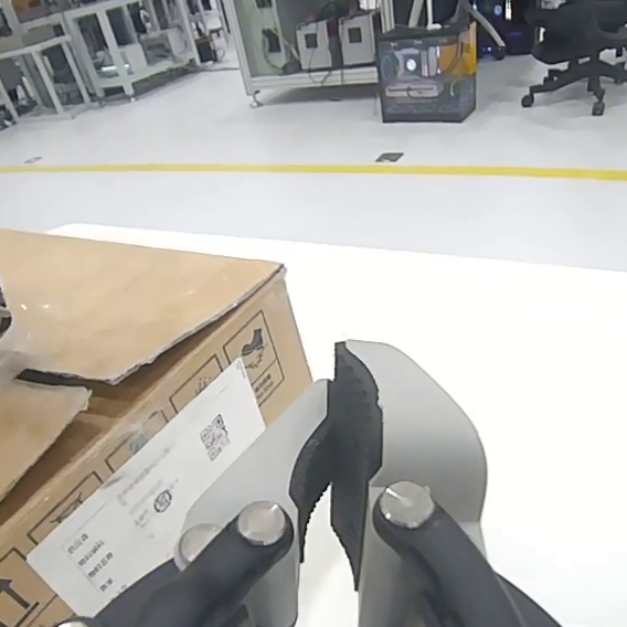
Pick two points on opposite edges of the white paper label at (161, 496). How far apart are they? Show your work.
True size ≈ 12.7 cm
Endpoints: (57, 594), (258, 406)
Apparent size = √((258 - 57)² + (594 - 406)²) = 275 px
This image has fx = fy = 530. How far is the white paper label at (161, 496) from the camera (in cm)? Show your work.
Depth = focal length · true size / apparent size = 530 · 12.7 / 275 = 24.5 cm
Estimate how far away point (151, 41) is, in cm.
468.8
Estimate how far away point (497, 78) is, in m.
3.188
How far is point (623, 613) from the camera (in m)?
0.275
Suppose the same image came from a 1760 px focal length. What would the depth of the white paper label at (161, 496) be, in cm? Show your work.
Depth = focal length · true size / apparent size = 1760 · 12.7 / 275 = 81.3 cm
